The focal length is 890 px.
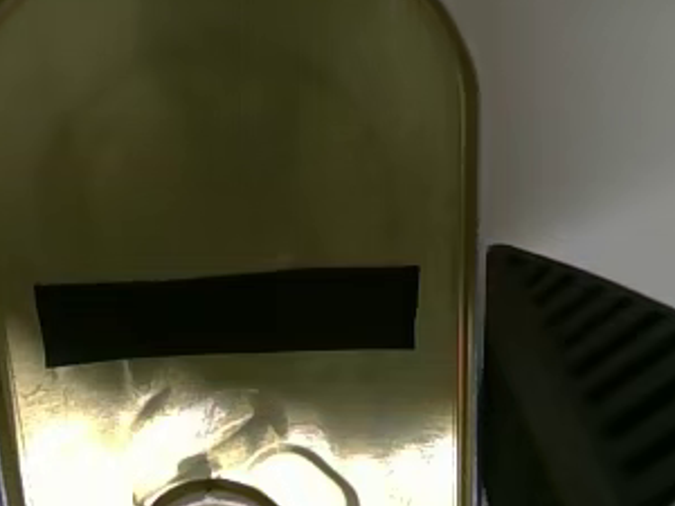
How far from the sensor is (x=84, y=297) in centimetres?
10.0

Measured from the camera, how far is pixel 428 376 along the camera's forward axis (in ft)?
0.34

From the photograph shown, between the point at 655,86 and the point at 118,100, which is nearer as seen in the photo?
the point at 118,100

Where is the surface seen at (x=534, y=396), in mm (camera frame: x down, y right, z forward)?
(14, 19, 89)

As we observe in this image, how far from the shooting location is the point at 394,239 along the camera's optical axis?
0.326 ft

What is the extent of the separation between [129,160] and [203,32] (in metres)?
0.02

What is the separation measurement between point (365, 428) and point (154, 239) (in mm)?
34

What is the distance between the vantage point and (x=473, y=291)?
0.10 m

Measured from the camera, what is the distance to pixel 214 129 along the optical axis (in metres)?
0.10

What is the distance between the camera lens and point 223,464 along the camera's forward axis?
4.23 inches

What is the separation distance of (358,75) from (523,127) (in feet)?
0.19

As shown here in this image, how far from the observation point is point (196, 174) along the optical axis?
96mm

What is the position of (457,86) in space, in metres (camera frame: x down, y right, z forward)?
(-0.018, 0.013, 0.094)

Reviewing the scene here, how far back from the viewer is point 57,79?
91mm

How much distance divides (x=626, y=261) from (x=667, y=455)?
0.08 m

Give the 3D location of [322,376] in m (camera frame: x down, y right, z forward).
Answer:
(0.014, -0.002, 0.105)

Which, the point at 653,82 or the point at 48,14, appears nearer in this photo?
the point at 48,14

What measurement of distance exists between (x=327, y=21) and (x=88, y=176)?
31 millimetres

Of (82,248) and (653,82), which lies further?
(653,82)

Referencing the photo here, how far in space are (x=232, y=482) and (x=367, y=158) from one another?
43 millimetres

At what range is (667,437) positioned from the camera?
0.08 m
